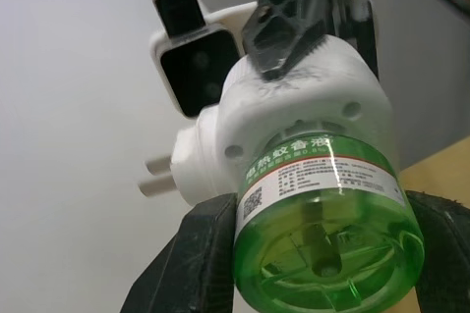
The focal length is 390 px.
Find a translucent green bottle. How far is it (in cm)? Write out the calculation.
Location: (330, 243)
Opposite edges: (236, 230), (419, 230)
Size in the image = 419 − 236 = 183 px
True size ≈ 3.7 cm
Depth = focal length × true size / size in the image = 390 × 3.7 / 183 = 7.9 cm
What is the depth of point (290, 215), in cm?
8.1
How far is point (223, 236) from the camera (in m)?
0.077
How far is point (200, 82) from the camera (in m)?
0.192
